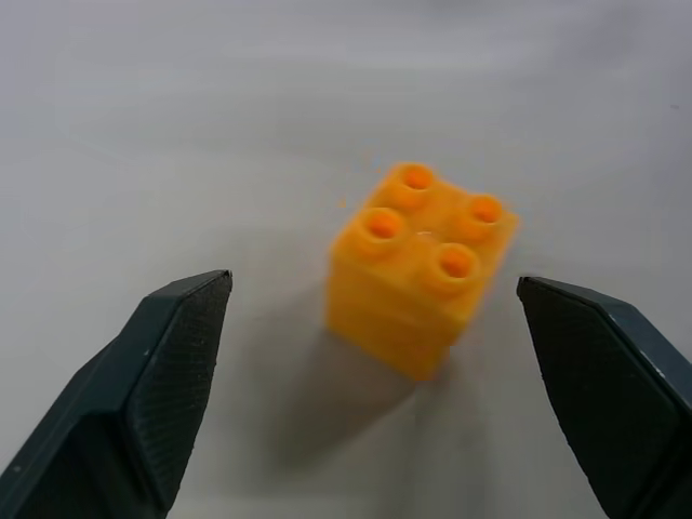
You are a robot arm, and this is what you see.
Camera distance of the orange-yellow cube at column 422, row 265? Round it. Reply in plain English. Roughly 9 centimetres.
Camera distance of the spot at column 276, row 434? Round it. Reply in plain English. Roughly 10 centimetres.
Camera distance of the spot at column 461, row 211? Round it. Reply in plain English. Roughly 10 centimetres.
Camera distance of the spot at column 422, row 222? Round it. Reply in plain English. Roughly 10 centimetres.
